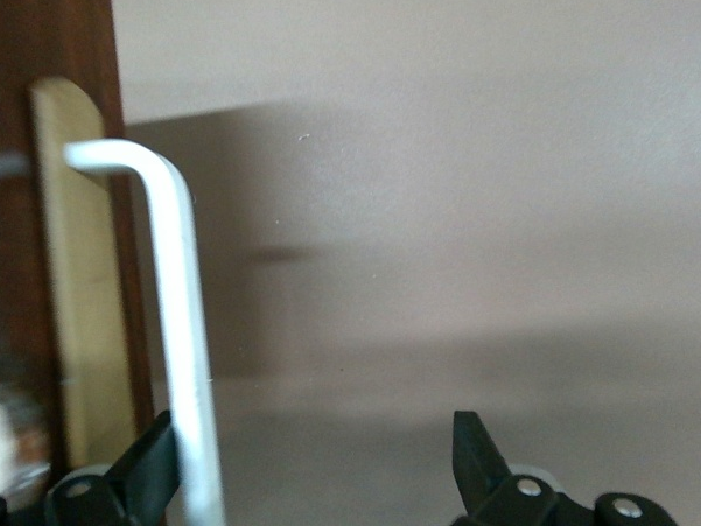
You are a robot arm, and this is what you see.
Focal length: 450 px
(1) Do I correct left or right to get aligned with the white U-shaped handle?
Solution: left
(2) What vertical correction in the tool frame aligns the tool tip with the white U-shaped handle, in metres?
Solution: 0.094 up
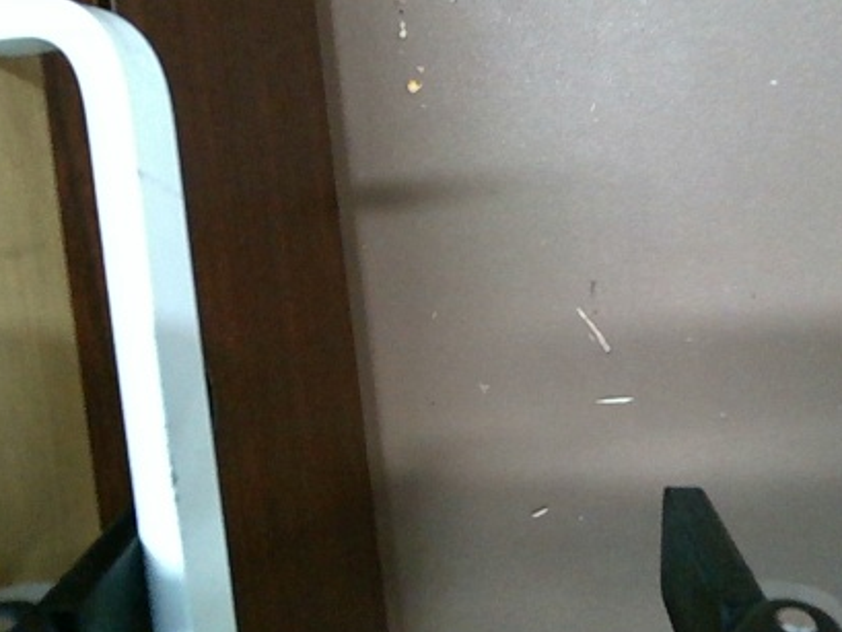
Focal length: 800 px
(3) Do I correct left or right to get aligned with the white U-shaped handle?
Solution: left
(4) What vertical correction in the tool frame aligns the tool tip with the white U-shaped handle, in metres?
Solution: 0.086 up
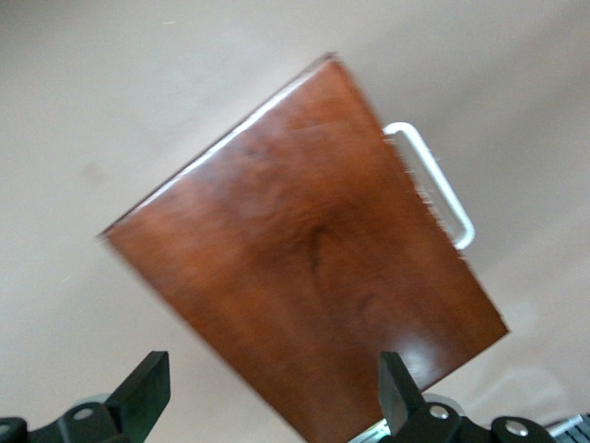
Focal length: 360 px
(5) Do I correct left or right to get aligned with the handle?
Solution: right
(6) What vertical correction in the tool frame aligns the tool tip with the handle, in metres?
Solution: 0.076 up
